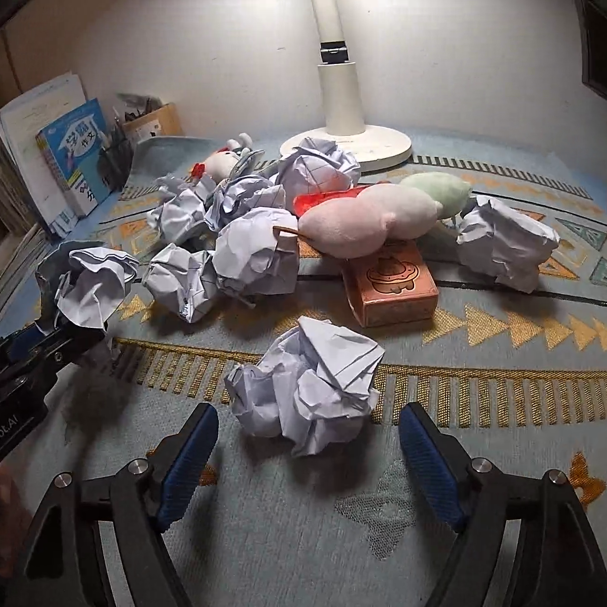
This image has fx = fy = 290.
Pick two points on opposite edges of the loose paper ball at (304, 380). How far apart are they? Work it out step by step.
Physical span ≈ 4.4 cm
Opposite edges: (281, 434), (330, 323)
Span in the image = √((330 − 281)² + (434 − 323)²) = 121 px
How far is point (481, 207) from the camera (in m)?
0.131
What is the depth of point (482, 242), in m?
0.134
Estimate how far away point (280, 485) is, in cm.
11.1
